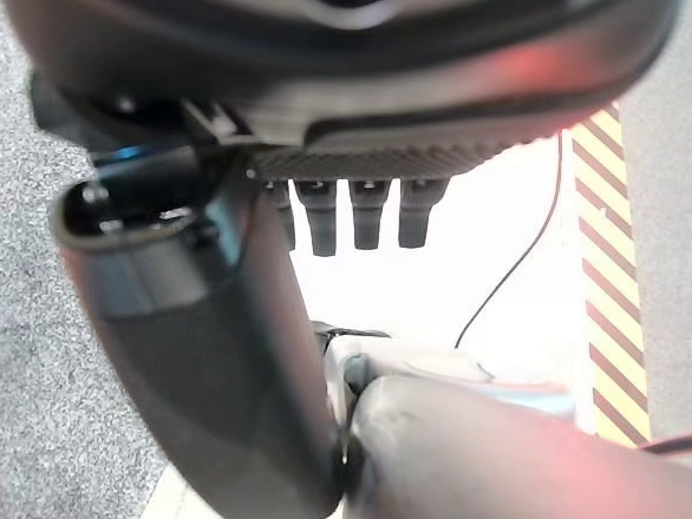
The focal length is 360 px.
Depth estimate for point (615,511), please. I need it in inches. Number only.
2.7
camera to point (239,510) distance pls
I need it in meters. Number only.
0.094
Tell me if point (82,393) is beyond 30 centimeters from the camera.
yes
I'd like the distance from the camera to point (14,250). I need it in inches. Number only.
18.3
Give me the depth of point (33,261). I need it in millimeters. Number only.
463
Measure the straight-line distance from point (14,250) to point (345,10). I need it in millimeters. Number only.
609
